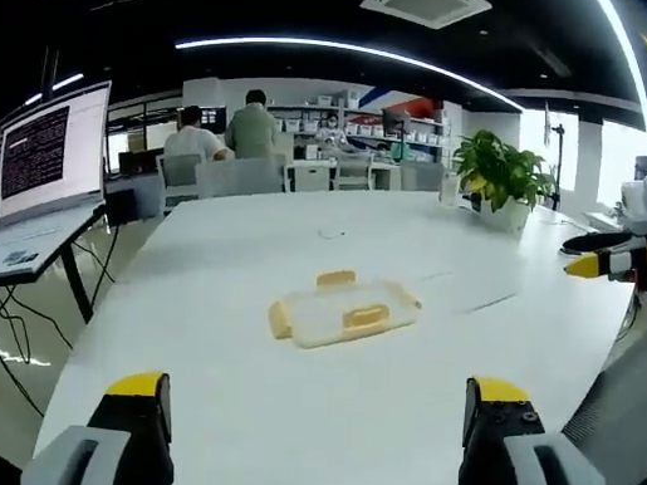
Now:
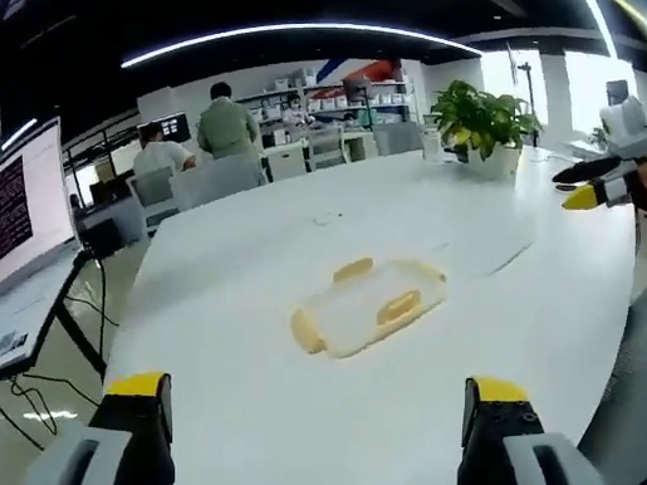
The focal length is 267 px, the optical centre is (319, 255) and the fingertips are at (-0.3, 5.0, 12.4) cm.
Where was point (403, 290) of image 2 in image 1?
[373, 303]
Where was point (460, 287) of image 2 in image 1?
[434, 316]
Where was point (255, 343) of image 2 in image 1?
[232, 321]
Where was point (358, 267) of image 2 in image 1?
[341, 276]
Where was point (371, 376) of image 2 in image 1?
[325, 369]
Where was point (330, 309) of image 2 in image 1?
[305, 306]
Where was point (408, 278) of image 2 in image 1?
[386, 297]
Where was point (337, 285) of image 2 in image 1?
[319, 289]
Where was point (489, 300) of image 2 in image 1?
[457, 333]
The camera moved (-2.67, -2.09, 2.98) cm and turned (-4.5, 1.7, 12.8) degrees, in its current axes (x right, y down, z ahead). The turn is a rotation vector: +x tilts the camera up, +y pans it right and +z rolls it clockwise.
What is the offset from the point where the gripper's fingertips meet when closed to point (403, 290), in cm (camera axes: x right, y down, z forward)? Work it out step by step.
Same point in image 1: (373, 303)
Lens distortion: too large to triangulate
Depth ≈ 32.3 cm
Right of the camera ≈ 10.6 cm
Down from the camera ≈ 4.4 cm
From the fingertips = (right, down, depth) - fingertips = (10.6, 4.4, 32.3) - (-0.3, 5.0, 12.4) = (10.9, -0.6, 19.9) cm
If I closed now, would that point be between the fingertips? no
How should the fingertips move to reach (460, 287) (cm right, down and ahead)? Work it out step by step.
Same point in image 1: (434, 316)
Lens distortion: too large to triangulate
Depth ≈ 31.6 cm
Right of the camera ≈ 18.6 cm
Down from the camera ≈ 4.1 cm
From the fingertips = (right, down, depth) - fingertips = (18.6, 4.1, 31.6) - (-0.3, 5.0, 12.4) = (18.9, -0.9, 19.2) cm
If I closed now, would that point be between the fingertips? no
